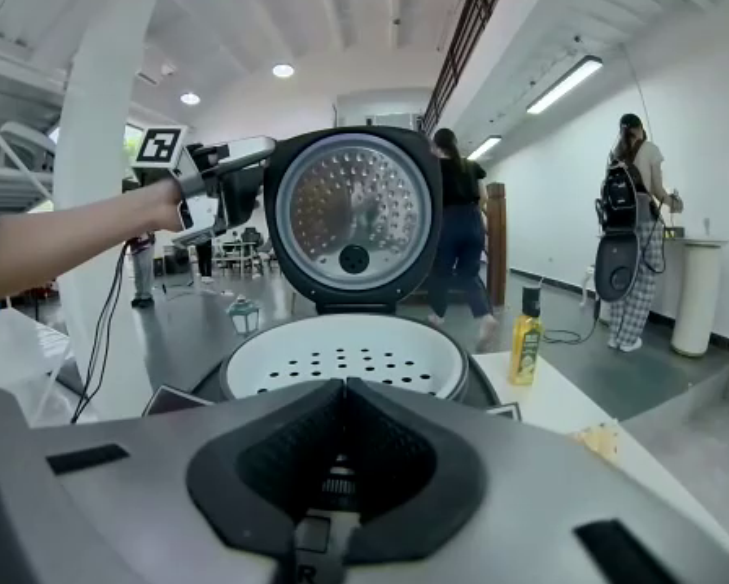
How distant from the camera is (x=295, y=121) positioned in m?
5.91

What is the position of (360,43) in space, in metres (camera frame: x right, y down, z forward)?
(-0.004, -6.945, 4.863)

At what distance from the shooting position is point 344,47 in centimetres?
503.1

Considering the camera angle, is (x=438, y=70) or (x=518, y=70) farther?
(x=438, y=70)

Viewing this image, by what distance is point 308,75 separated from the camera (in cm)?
539.4

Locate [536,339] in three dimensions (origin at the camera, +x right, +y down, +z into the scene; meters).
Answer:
(0.343, 0.101, 0.444)

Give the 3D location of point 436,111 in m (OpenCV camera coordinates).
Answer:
(1.502, -3.533, 4.021)

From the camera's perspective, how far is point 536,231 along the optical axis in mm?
3374

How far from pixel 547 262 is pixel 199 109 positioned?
10.05 m

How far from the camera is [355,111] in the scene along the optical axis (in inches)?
253.38

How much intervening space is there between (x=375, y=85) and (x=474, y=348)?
7.24 meters

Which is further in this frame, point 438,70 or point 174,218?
point 438,70

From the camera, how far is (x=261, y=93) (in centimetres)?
556.3

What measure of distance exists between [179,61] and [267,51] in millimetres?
2435

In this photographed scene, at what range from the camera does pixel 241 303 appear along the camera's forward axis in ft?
1.73

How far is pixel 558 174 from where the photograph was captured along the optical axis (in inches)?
102.07

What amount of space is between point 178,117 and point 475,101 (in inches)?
341.61

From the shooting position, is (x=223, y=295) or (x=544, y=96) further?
(x=223, y=295)

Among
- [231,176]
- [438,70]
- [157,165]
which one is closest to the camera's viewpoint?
[157,165]

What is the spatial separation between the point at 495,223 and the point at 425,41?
260.63 inches

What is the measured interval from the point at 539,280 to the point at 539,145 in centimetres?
201.8

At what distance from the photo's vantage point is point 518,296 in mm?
2786

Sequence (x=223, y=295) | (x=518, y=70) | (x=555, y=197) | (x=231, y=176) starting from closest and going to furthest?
1. (x=231, y=176)
2. (x=518, y=70)
3. (x=555, y=197)
4. (x=223, y=295)
